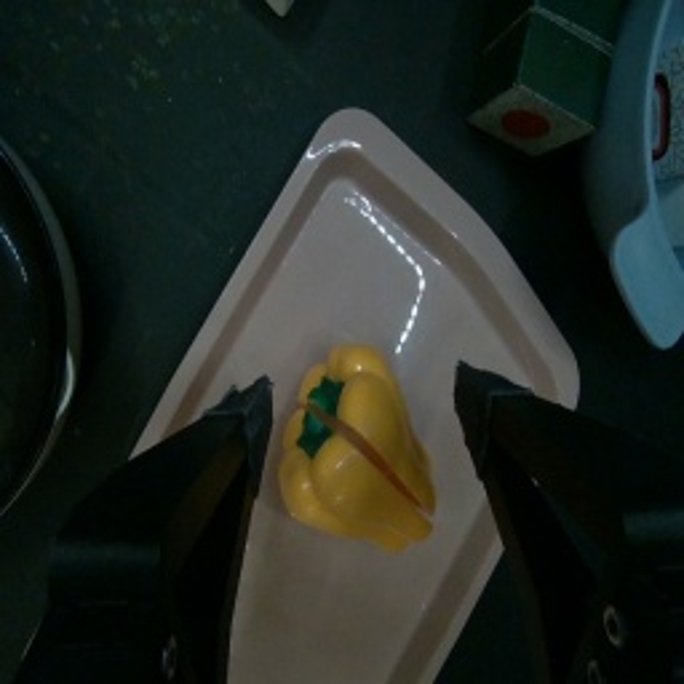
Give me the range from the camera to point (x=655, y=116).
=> I'd say 182 mm.
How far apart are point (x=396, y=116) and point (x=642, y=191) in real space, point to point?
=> Straight line: 105 mm.
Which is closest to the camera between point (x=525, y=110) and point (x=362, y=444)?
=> That's point (x=362, y=444).
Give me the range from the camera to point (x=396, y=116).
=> It's about 201 mm away.
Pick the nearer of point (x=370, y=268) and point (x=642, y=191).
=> That would be point (x=642, y=191).
